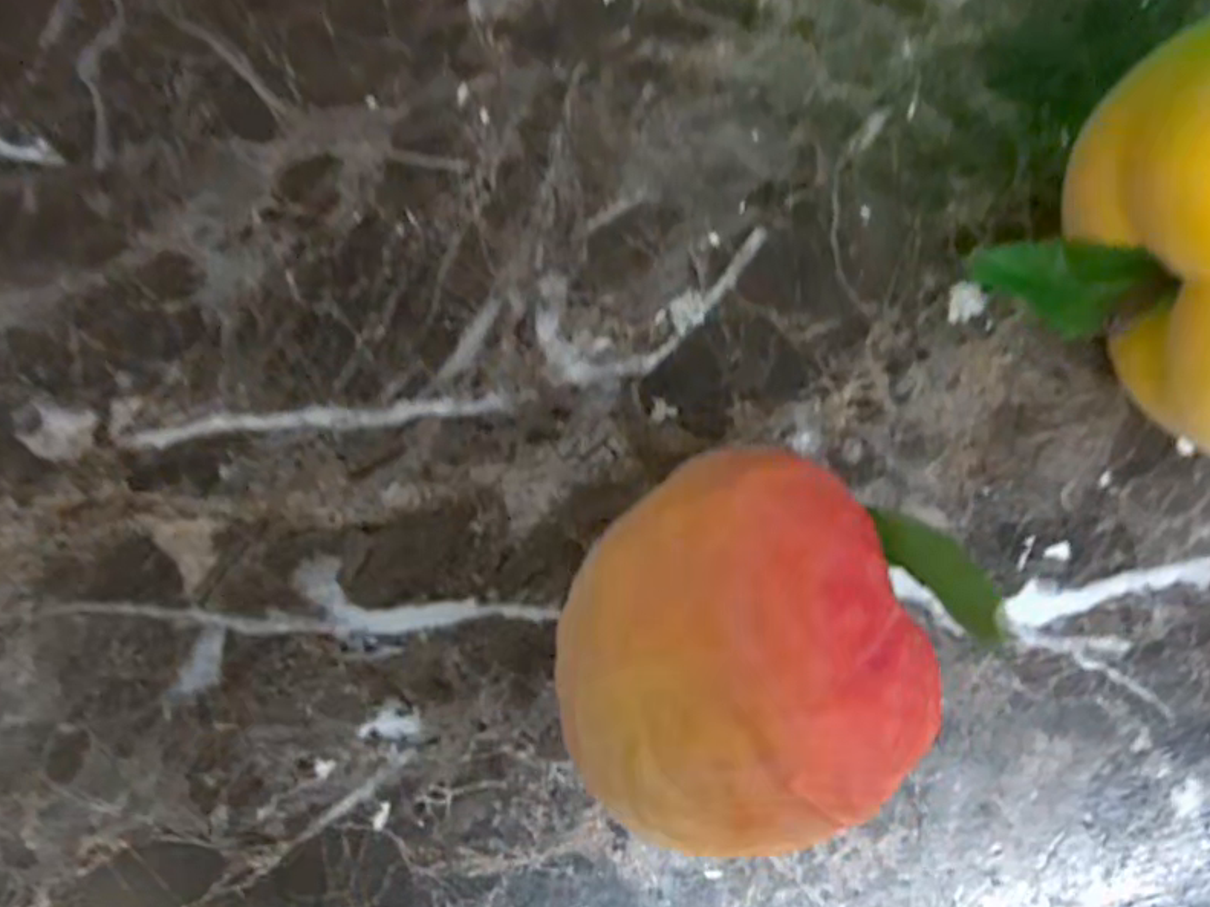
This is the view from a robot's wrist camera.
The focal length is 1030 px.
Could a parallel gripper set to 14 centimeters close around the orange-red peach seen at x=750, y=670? yes
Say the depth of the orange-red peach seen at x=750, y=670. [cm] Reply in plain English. Depth: 16.8 centimeters.
